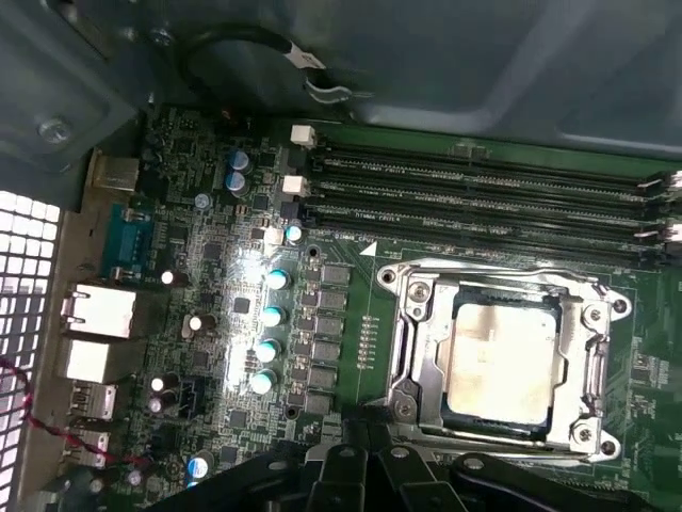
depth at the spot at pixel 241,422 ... 0.175 m
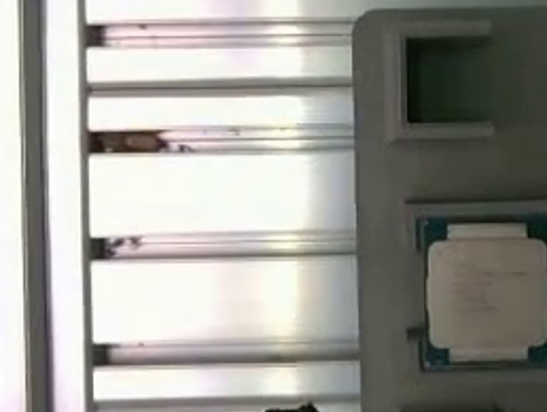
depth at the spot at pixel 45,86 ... 0.332 m
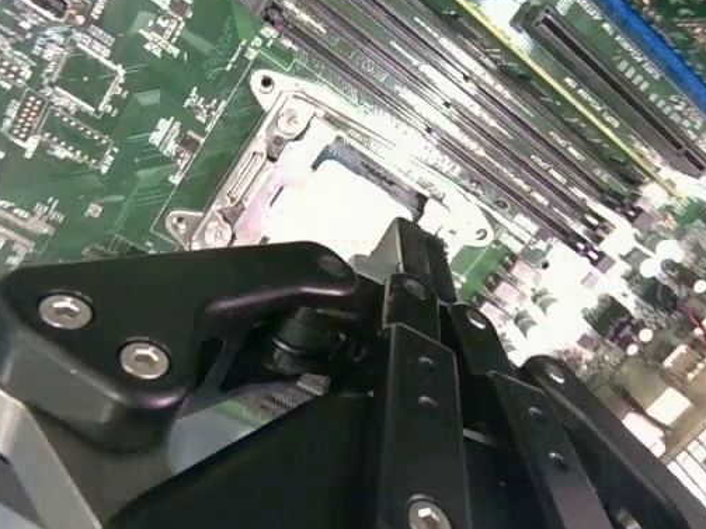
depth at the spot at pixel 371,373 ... 0.093 m
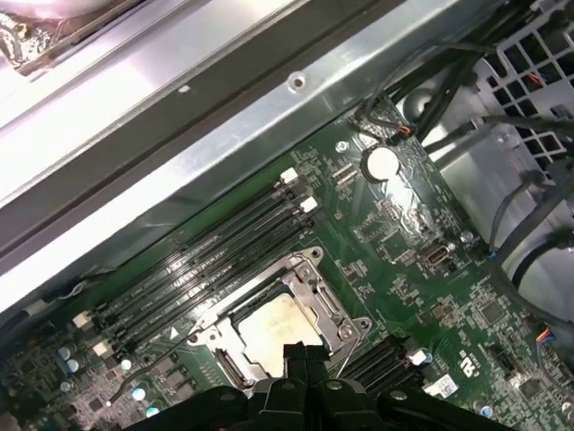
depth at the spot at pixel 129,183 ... 0.083 m
